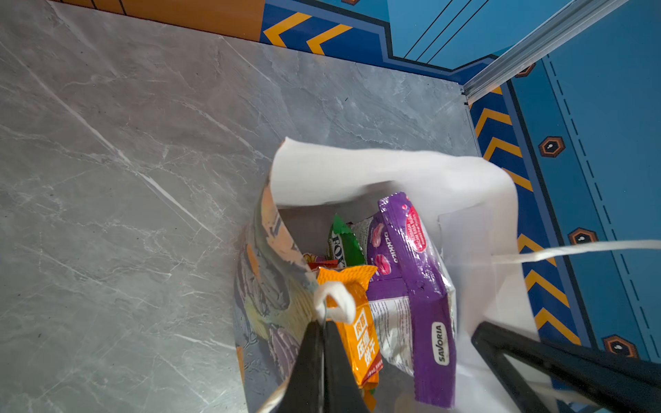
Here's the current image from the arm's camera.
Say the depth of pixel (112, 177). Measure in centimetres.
29.2 cm.
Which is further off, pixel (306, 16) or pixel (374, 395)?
Pixel (306, 16).
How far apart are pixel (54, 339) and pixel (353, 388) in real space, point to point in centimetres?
35.2 cm.
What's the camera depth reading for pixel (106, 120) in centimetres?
30.3 cm.
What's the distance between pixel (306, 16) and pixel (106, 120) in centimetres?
34.3 cm.
